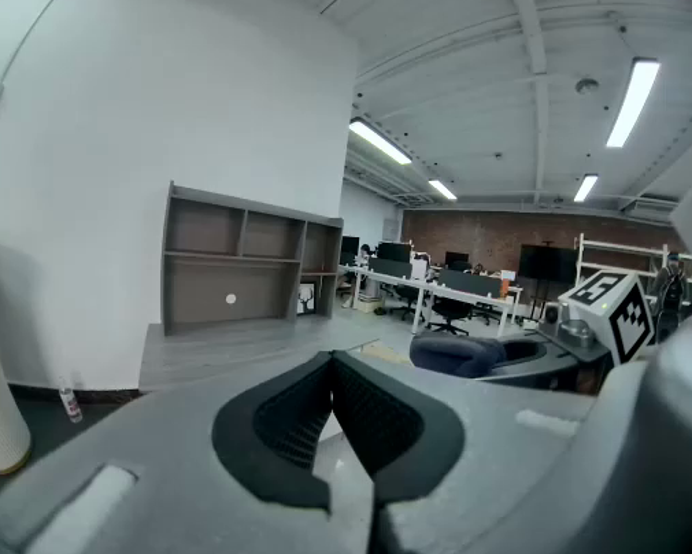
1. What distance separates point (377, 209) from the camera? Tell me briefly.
Somewhere near 5.17 m.
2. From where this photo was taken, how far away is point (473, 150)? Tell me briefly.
Roughly 2.70 m.
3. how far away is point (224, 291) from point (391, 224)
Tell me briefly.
Somewhere around 4.94 m.
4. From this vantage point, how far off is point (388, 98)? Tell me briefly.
1.92 m.
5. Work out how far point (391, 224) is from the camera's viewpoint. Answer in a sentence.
The depth is 5.28 m.
